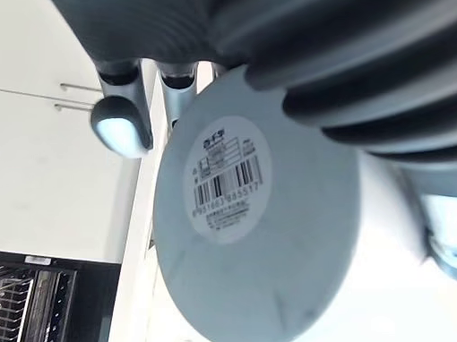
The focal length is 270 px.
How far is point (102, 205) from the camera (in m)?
0.61
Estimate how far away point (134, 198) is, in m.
0.58
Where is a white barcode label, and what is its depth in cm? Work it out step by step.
Pixel: (228, 166)
Edge pixels: (227, 116), (227, 243)
Size in the image = 243 - 116 = 127 px
Real size ≈ 4.3 cm
Depth = focal length × real size / size in the image = 270 × 4.3 / 127 = 9.1 cm
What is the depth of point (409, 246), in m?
0.07
